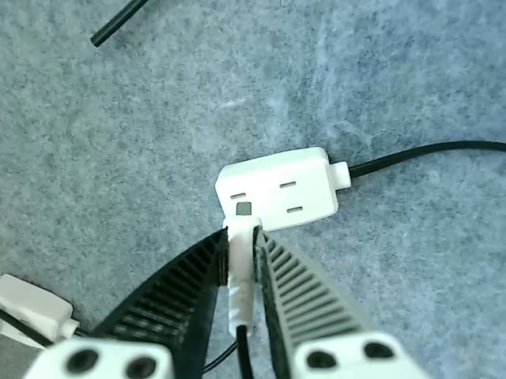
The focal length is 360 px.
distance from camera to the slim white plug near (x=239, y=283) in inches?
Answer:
5.1
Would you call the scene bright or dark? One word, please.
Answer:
Bright
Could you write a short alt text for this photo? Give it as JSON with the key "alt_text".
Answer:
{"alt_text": "A gripper with black ridged fingers holds a white plug near a white outlet block on a mottled grey surface."}
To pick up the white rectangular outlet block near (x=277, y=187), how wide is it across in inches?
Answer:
1.3
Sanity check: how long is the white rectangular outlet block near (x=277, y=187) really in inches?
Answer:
2.2
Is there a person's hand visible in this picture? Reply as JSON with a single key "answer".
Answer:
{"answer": "no"}
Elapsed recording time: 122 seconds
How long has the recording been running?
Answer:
122 seconds
